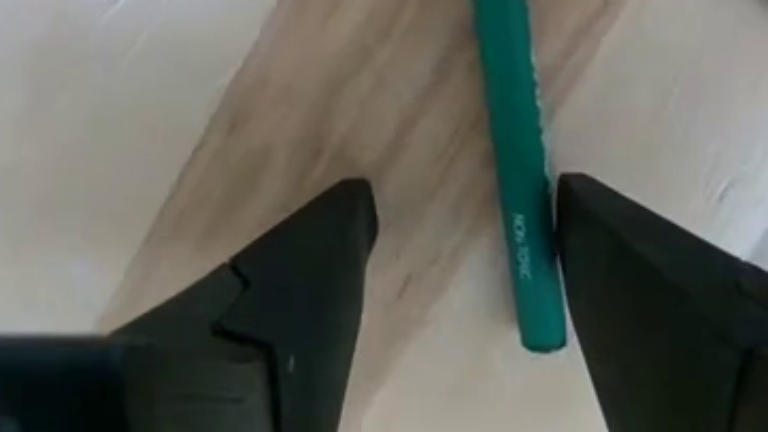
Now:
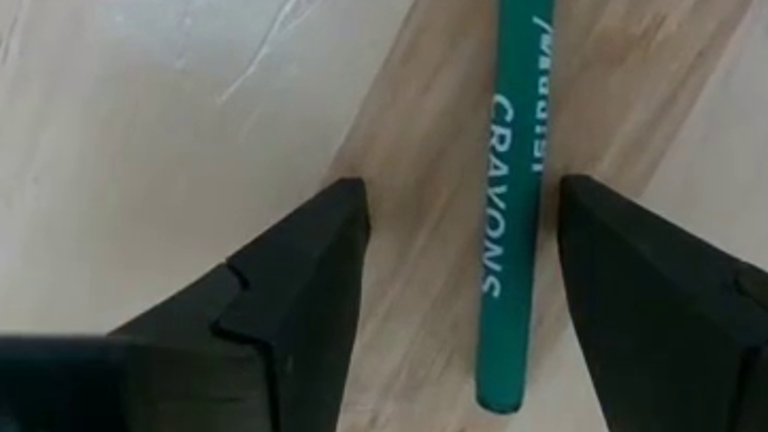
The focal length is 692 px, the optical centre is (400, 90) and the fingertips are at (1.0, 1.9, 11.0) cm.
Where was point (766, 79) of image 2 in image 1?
[668, 28]
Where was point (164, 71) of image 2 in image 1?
out of view
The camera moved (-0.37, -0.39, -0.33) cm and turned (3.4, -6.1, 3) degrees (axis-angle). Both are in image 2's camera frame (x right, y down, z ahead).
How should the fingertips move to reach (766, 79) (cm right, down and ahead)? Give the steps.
Match in image 1: (668, 28)
Lens distortion: small
With the camera's turn undone = (668, 28) rotated by (-3.4, 6.1, -3) degrees = (753, 51)
Disparity in y = 51 - 79 = -28 px
Pixels from centre = 51 - 90 = -39 px
Depth = (focal length * move down - pixels from centre * move ahead) / disparity = (692 * (-0.39) - (-39) * (-0.33)) / (-28) = (-269.88 - 12.87) / (-28) = -282.75 / (-28) = 10.1 cm
Right of the camera = (x - centre x) * depth / focal length = (766 - 400) * 10.1 / 692 = 5.3 cm
Down from the camera = (y - centre y) * depth / focal length = (79 - 90) * 10.1 / 692 = -0.2 cm
From the fingertips = (right, down, depth) - fingertips = (5.3, -0.2, 10.1) - (1.0, 1.9, 11.0) = (4.3, -2.1, -0.9) cm
Is that point where the fingertips would close? no
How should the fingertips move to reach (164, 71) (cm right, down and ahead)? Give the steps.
Match in image 1: out of view, so can't triangulate
Depth ≈ 10.0 cm
Right of the camera = (x - centre x) * depth / focal length = (164 - 400) * 10.0 / 692 = -3.4 cm
Down from the camera = (y - centre y) * depth / focal length = (71 - 90) * 10.0 / 692 = -0.3 cm
From the fingertips = (right, down, depth) - fingertips = (-3.4, -0.3, 10.0) - (1.0, 1.9, 11.0) = (-4.4, -2.2, -1.0) cm
Is that point where the fingertips would close? no
